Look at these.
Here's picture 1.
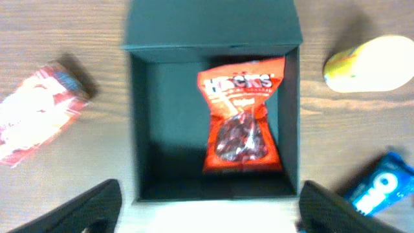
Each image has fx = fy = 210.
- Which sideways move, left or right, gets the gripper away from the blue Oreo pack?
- Left.
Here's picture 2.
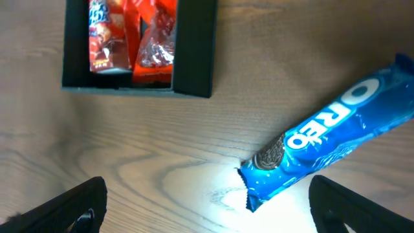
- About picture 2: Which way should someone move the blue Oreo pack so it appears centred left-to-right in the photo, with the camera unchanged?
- Left.
